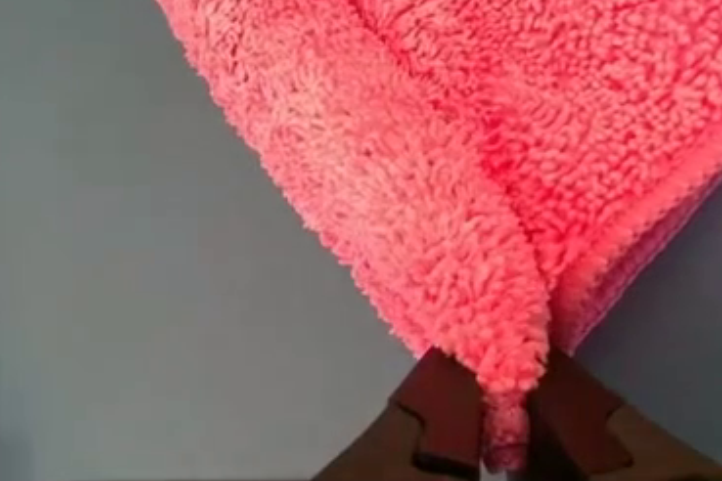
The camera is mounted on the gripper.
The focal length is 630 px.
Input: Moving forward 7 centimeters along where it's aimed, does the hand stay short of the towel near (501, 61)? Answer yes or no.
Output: No.
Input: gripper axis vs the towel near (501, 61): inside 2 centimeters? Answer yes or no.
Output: No.
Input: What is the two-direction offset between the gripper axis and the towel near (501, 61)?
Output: Right: 0.6 centimeters / up: 4.6 centimeters.
